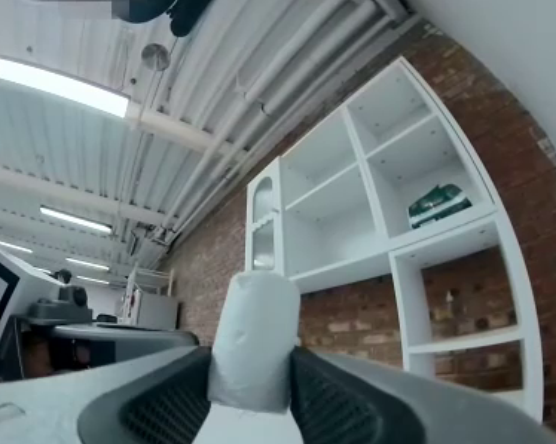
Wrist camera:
Give me the depth of pixel column 226, row 118. [m] Reply in plain English.
Relative to the camera, pixel column 226, row 118 sits at a depth of 2.12 meters.
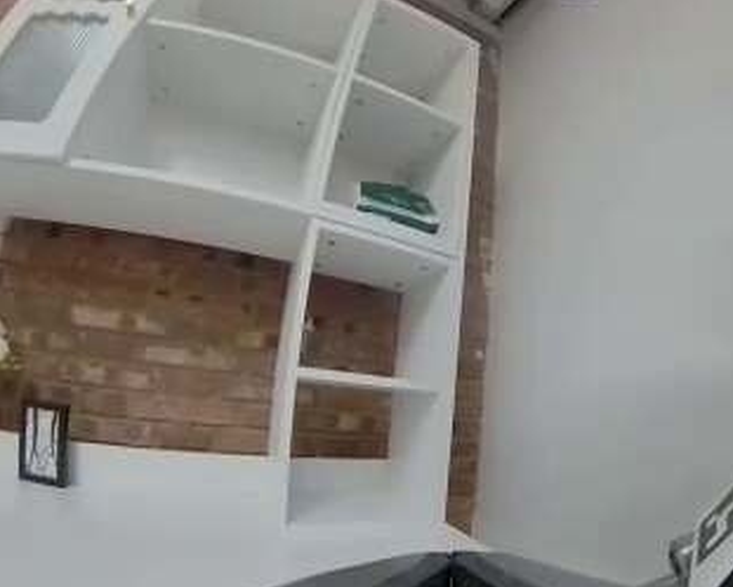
Give me the depth of pixel column 170, row 522. [m] Reply in plain English.
Relative to the camera, pixel column 170, row 522 sits at a depth of 0.48 meters.
